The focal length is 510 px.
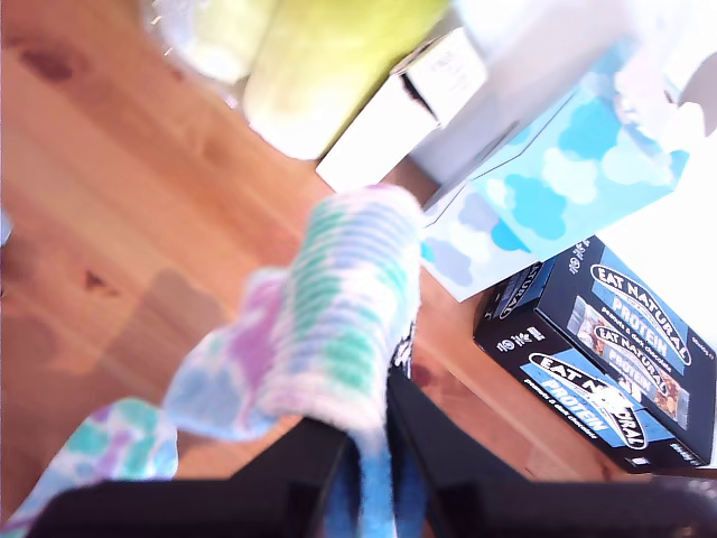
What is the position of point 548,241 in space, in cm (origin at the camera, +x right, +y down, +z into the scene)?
(14.9, -2.5, 41.5)

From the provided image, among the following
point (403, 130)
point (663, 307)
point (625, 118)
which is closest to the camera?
point (625, 118)

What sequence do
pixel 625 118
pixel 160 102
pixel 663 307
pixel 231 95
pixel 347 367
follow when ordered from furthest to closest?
pixel 663 307, pixel 231 95, pixel 160 102, pixel 625 118, pixel 347 367

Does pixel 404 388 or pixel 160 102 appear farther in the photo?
pixel 160 102

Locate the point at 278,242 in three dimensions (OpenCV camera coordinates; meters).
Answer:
(-0.080, -0.027, 0.457)

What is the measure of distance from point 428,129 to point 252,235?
17.6 centimetres

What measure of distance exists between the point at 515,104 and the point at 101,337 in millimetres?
408

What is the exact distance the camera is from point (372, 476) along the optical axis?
99mm

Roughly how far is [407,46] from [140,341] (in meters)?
0.302

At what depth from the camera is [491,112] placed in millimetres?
502

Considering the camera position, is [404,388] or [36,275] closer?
[404,388]

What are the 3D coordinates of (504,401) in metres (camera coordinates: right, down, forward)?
(0.139, 0.130, 0.511)

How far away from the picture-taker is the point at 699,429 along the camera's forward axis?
1.612 ft

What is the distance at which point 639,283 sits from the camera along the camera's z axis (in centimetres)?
54.0

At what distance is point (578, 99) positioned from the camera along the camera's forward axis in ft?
1.102

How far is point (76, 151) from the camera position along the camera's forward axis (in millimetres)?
401

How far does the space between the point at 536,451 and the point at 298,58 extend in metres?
0.426

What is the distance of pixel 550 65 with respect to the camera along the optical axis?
44.7 cm

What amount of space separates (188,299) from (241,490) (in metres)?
0.365

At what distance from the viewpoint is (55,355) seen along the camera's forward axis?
342 mm

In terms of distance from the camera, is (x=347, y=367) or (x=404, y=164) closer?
(x=347, y=367)

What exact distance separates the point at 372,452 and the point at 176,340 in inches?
12.65

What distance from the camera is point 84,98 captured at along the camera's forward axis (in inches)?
16.59
